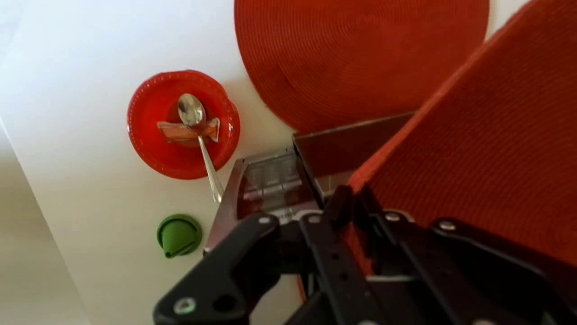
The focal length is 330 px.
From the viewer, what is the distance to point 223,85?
0.484 m

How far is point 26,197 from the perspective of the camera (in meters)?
0.556

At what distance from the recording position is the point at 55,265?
59.4 cm

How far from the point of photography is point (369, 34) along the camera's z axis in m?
0.475

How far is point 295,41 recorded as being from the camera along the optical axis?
47.0cm

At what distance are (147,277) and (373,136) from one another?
43.1 cm

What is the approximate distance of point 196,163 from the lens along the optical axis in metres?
0.479

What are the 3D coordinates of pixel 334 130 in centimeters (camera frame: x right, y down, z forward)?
(6.2, -4.7, 45.8)

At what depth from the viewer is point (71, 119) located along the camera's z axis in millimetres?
483

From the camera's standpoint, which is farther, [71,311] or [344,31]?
[71,311]

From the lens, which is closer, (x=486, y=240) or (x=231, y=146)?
(x=486, y=240)

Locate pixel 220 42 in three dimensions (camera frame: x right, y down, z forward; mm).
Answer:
(-99, -173, 471)

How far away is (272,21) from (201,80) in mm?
132

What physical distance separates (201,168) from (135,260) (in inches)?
8.19

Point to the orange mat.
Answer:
[487, 153]

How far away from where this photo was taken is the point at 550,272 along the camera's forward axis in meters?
0.095

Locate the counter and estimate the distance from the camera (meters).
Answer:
(81, 112), 0.482 meters

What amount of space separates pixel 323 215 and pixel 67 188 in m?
0.517

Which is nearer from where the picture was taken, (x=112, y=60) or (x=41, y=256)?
(x=112, y=60)
